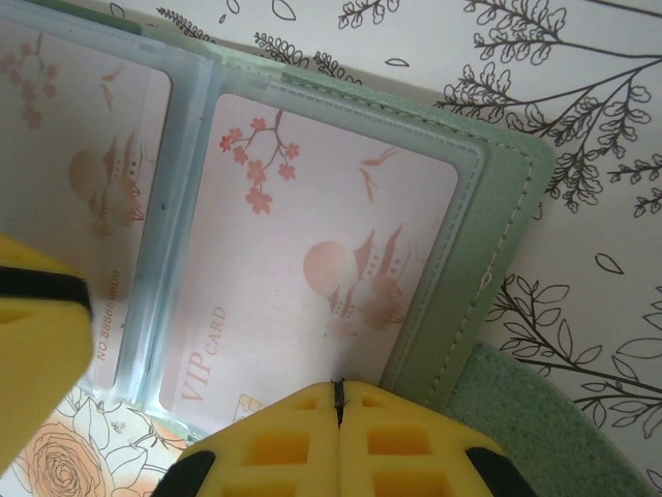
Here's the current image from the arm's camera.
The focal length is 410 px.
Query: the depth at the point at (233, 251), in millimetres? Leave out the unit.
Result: 95
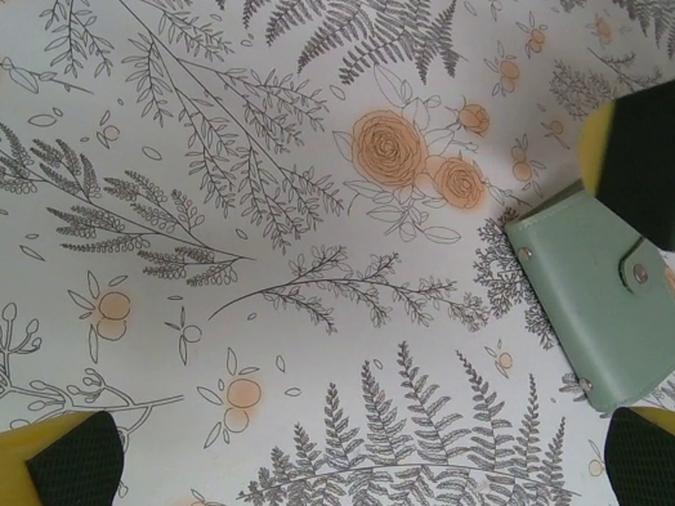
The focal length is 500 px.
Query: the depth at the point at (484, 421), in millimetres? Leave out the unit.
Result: 229
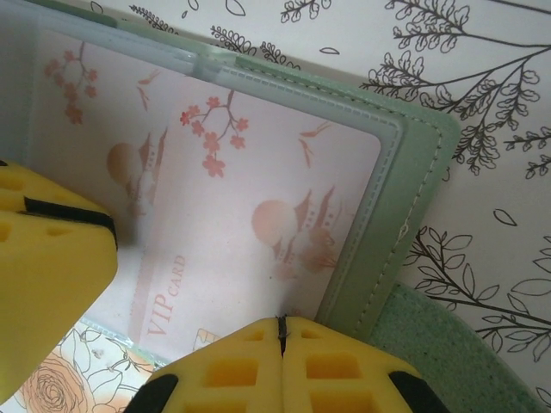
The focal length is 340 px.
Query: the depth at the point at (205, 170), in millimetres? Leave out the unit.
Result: 93
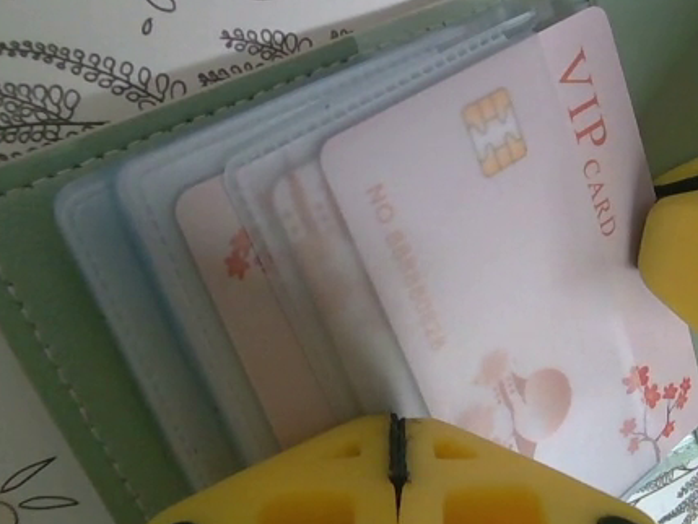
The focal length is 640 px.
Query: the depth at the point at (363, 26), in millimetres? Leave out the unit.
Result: 94
